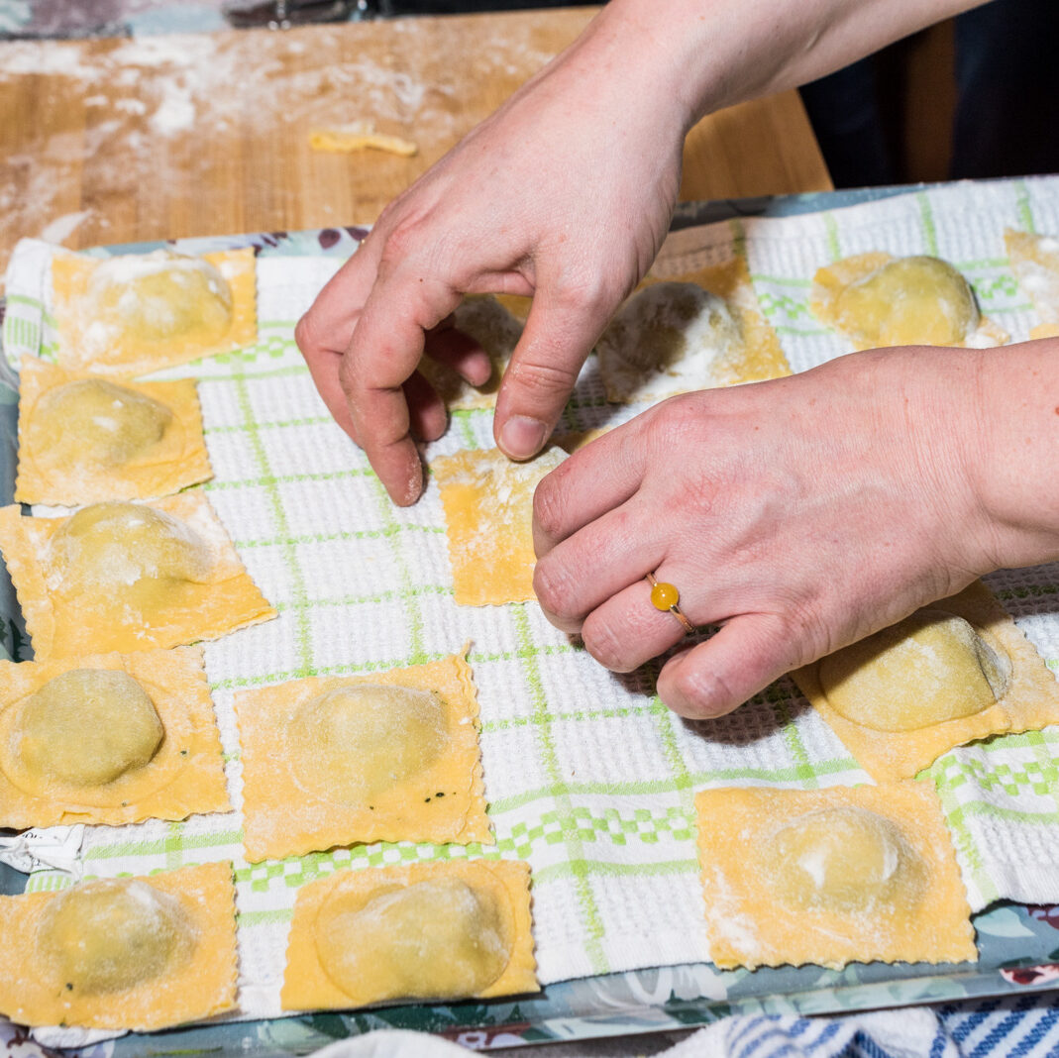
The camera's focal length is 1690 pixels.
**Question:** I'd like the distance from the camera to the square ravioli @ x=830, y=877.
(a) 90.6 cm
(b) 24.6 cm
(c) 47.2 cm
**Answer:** c

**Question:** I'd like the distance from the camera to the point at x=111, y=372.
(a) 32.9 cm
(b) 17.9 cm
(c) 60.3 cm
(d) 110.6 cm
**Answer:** c

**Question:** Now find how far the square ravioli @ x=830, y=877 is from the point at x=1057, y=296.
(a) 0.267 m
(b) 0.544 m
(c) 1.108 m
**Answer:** a

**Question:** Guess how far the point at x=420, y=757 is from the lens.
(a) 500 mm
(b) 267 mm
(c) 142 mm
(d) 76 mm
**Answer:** a

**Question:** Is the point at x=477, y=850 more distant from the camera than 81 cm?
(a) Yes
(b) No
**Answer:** b

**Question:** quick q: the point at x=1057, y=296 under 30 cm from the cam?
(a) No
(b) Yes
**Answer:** a

